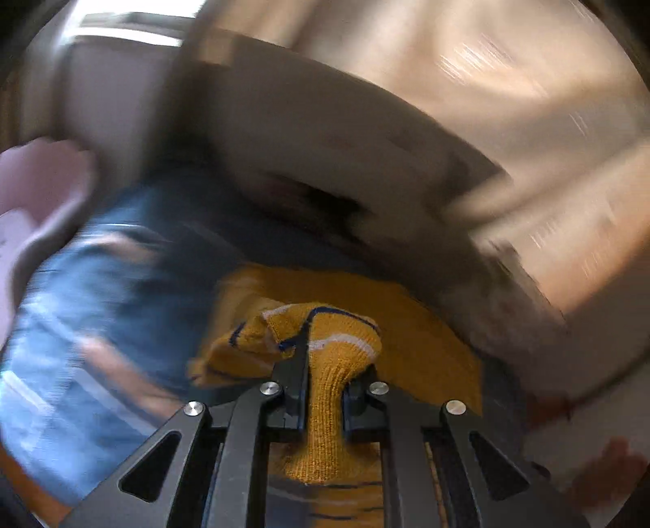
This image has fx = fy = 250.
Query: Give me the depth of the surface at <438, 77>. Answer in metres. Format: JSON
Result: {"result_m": 0.244}
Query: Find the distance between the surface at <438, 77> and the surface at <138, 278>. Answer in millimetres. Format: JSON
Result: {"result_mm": 457}
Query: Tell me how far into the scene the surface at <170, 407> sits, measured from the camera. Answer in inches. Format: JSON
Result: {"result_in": 6.8}
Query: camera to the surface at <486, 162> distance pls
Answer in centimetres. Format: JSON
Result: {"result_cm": 23.5}
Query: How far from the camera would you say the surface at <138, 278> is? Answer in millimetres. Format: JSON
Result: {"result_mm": 208}
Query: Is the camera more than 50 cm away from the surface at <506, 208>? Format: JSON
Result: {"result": false}
